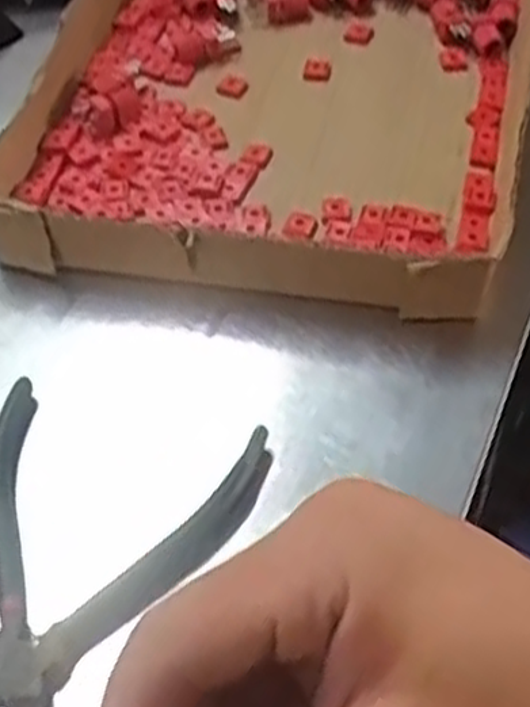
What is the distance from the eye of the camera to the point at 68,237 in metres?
0.424

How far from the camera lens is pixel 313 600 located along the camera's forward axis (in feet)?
0.569

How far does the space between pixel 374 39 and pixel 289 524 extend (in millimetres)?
404

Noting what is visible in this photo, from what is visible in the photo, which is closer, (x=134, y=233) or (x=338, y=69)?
(x=134, y=233)

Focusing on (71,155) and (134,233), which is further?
(71,155)

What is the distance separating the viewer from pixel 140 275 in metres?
0.424

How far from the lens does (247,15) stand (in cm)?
56.4

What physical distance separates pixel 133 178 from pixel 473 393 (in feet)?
0.643

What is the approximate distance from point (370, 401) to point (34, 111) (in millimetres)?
225

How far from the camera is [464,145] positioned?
1.557ft

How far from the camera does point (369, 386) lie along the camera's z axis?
0.388 meters

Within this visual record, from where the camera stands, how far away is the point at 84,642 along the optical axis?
1.047 ft

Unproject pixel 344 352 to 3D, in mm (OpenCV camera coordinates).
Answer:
(33, 0, 400)

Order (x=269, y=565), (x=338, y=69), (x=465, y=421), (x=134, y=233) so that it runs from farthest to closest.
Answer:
(x=338, y=69) → (x=134, y=233) → (x=465, y=421) → (x=269, y=565)

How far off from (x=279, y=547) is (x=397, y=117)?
0.355 meters

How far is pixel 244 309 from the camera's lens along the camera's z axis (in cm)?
41.2

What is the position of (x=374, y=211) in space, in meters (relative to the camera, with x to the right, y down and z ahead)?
(0.050, -0.064, 0.445)

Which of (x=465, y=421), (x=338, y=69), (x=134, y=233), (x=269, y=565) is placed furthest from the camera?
(x=338, y=69)

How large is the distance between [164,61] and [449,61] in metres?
0.151

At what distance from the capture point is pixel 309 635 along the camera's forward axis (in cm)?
17.5

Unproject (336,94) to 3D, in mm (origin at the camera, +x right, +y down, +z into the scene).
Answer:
(38, -135, 522)

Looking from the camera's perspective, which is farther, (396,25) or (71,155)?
(396,25)

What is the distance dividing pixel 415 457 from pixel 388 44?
0.873ft
